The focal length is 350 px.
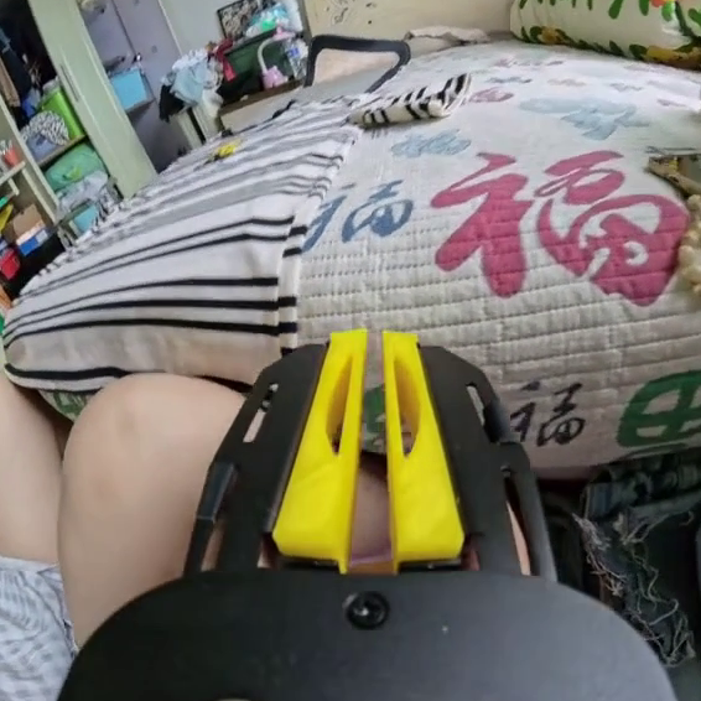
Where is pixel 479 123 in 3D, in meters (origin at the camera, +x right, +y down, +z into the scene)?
(0.154, -0.275, 0.349)

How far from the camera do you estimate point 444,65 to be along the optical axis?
85.3 centimetres

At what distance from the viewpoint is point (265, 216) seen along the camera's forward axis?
0.948 feet

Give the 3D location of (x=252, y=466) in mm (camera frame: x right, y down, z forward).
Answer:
(-22, 26, 74)

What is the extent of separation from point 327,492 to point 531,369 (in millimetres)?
173

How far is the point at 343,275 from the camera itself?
0.239m

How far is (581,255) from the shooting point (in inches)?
7.23

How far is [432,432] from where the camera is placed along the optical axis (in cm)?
8.0

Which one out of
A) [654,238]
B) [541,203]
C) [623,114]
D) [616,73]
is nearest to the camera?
[654,238]

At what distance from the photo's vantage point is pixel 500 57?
770mm

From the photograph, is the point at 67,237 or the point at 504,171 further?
the point at 67,237

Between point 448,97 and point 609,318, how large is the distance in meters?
0.446

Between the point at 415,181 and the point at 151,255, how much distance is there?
0.269 meters

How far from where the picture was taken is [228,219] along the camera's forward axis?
30.4 cm

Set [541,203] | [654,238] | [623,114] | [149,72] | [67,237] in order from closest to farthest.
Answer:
[654,238] < [541,203] < [623,114] < [67,237] < [149,72]

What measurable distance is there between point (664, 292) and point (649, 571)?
23.8cm

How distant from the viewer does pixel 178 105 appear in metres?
1.766

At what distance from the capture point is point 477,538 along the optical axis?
0.192ft

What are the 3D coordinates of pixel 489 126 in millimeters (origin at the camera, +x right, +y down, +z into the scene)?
(159, -260, 334)

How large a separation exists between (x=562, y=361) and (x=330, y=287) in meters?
0.161

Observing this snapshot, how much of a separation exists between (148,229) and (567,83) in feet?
2.281

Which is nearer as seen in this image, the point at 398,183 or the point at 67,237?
the point at 398,183

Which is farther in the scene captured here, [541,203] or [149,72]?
[149,72]
